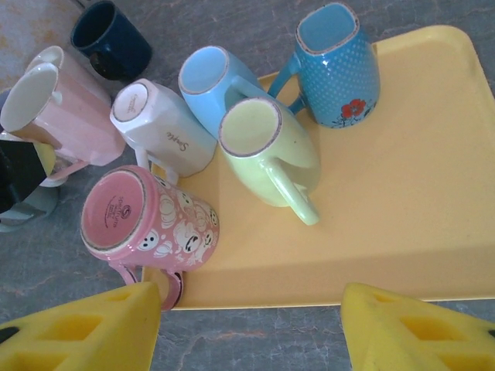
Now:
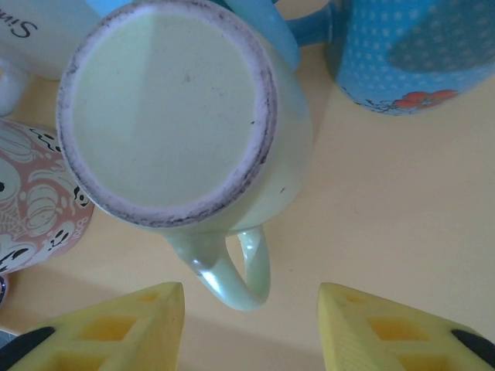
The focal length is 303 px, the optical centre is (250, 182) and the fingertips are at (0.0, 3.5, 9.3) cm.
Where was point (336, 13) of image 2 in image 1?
[302, 95]
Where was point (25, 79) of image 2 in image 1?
[177, 178]
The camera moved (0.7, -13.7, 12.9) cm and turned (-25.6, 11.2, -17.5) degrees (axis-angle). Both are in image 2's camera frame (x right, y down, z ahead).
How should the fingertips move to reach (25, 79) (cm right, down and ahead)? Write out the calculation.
Match in image 1: (177, 178)
Lens distortion: small
With the camera's turn undone = (177, 178) rotated by (25.6, -11.2, 17.5) degrees = (124, -11)
Shift in x = 124 − 25 = 99 px
Pixels from centre = 124 − 250 = -126 px
Depth = (focal length × move right − pixels from centre × move ahead) / shift = (303 × 0.7 − (-126) × 12.9) / 99 = (212.1 − (-1625.4)) / 99 = 1837.5 / 99 = 18.6 cm
Right of the camera ≈ -14.0 cm
Down from the camera ≈ -6.4 cm
Offset = (right, down, depth) − fingertips = (-14.0, -6.4, 18.6) − (0.0, 3.5, 9.3) = (-14.0, -9.9, 9.3) cm
Between the fingers? no
